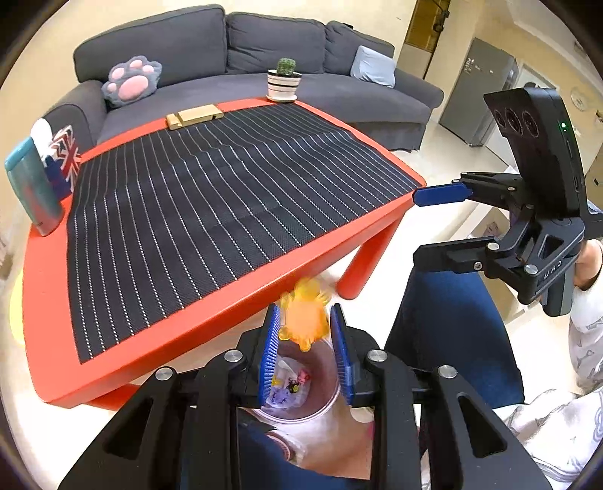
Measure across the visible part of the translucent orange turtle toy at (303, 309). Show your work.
Actual size ≈ 3.9 cm
Edges: (300, 349), (306, 278)
Size in the image = √((306 − 300)² + (349 − 278)²) = 71 px
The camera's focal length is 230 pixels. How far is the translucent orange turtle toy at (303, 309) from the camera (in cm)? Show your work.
Depth = focal length × actual size / size in the image = 230 × 3.9 / 71 = 12.6 cm
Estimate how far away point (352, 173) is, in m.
0.365
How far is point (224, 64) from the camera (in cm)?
85.8
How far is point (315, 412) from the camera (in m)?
0.369
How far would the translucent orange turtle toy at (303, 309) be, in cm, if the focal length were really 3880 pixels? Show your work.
Depth = focal length × actual size / size in the image = 3880 × 3.9 / 71 = 213.1 cm
